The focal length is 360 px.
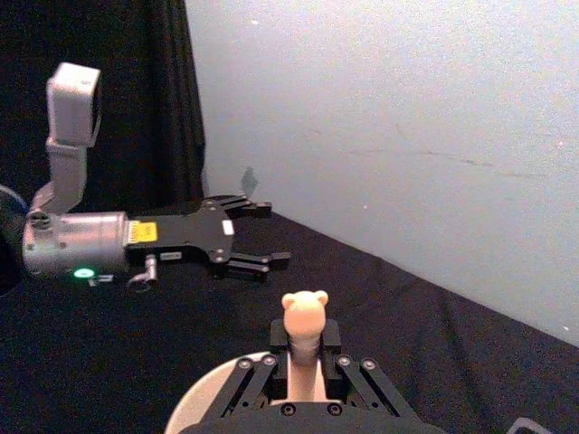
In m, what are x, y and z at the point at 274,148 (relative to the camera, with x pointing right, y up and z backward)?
(-0.026, 0.139, -0.725)

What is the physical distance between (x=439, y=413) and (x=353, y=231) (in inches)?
13.35

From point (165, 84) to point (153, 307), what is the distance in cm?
62.4

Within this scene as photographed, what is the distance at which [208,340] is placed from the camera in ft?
1.294

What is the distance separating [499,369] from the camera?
0.350 meters

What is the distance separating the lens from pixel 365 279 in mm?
510

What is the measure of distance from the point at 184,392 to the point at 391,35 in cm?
48.7

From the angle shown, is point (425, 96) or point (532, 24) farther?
point (425, 96)

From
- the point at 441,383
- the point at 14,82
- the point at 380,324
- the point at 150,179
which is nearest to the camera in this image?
the point at 441,383

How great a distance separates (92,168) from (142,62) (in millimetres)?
286

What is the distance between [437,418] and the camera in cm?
30.1

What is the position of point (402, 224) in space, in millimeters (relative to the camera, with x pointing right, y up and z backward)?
(171, -11, -529)

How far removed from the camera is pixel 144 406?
1.027 ft

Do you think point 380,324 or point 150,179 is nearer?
point 380,324

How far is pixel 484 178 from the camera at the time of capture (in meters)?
0.421

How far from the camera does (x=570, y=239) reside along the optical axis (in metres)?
0.369

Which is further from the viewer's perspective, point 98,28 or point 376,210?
point 98,28

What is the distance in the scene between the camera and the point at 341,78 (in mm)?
550

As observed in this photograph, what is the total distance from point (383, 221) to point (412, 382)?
0.267 metres

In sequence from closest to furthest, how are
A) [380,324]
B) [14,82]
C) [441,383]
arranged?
[441,383] → [380,324] → [14,82]

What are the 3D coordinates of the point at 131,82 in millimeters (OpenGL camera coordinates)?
(-378, 327, -861)

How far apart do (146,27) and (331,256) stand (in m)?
0.713

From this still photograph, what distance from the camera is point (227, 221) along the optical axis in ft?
1.171
